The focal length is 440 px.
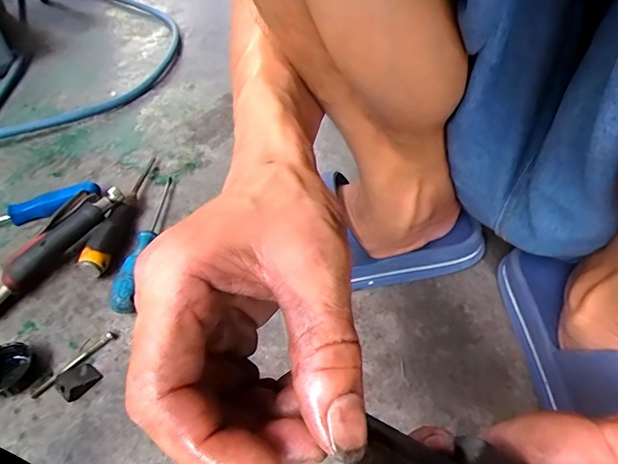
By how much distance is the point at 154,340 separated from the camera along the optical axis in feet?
0.434

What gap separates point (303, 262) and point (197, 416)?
0.057m

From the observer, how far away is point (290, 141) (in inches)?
8.03

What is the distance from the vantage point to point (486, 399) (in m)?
0.353

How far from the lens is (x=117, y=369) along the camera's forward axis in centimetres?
37.9

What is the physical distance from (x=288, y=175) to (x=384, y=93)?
6.8 centimetres

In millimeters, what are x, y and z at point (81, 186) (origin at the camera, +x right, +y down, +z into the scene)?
(-270, -54, 521)

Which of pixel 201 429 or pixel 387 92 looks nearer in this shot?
pixel 201 429

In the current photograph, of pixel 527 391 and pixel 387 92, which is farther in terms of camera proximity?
pixel 527 391

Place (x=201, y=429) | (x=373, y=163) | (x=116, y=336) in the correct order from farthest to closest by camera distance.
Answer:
(x=116, y=336) → (x=373, y=163) → (x=201, y=429)

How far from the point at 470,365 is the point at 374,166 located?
0.189 metres

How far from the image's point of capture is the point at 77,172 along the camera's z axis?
57.3cm

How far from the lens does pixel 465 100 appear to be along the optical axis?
0.236 meters

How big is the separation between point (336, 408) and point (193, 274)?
0.061 metres

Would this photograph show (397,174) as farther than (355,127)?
Yes

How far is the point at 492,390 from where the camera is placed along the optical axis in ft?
1.173

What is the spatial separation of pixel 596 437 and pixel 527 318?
0.204 metres

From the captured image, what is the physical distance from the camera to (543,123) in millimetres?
230

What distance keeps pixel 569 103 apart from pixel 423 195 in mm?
162

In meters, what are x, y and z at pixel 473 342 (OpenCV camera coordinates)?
(0.144, 0.096, 0.388)

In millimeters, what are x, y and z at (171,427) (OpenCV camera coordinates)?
(-39, 55, 125)

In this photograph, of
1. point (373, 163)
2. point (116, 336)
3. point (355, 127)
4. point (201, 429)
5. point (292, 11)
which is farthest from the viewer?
point (116, 336)

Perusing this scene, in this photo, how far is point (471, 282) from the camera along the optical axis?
435mm
